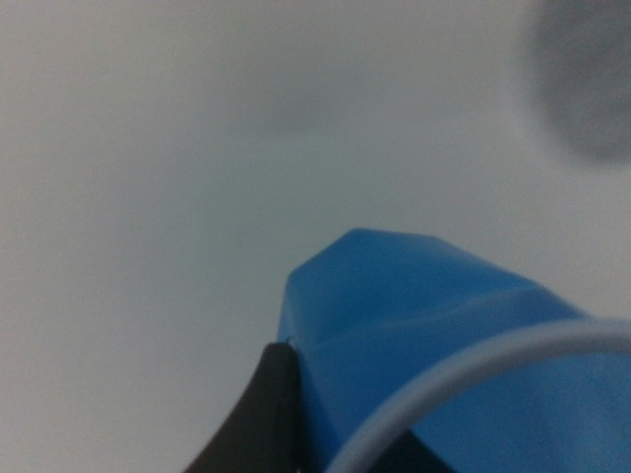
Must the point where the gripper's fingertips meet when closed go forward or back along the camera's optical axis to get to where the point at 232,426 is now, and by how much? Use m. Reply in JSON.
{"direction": "back", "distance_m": 0.034}

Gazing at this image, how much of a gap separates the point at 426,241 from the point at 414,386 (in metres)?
0.07

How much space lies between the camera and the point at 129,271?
8.69 inches

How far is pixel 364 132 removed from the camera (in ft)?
0.76

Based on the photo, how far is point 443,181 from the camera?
0.782ft

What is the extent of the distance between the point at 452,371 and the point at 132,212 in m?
0.13

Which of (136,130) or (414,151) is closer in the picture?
(136,130)

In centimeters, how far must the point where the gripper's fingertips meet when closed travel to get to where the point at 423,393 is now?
8.3

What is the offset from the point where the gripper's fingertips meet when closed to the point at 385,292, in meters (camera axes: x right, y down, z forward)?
(0.028, -0.008, 0.112)

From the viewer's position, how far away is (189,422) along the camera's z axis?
9.20 inches

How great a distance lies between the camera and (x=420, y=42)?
0.751ft

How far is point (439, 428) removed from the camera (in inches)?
7.40

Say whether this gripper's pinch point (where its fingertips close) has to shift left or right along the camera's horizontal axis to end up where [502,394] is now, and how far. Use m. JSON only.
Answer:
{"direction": "right", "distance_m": 0.065}

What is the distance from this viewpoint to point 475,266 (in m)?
0.25

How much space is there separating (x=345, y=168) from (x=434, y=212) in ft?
0.13

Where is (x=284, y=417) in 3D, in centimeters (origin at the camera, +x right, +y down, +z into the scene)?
(-0.5, 2.6, 8.7)

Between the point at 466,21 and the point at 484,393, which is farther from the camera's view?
the point at 466,21

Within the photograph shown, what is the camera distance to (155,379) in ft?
0.75

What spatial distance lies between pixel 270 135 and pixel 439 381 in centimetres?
10.6

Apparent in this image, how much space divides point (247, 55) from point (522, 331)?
0.15 m

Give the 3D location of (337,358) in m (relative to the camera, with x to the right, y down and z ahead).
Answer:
(0.004, 0.024, 0.120)

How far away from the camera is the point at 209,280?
0.746 feet

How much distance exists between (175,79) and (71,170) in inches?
1.94

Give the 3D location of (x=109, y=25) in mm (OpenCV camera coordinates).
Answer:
(-71, -73, 205)

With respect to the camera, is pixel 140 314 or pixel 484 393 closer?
pixel 484 393
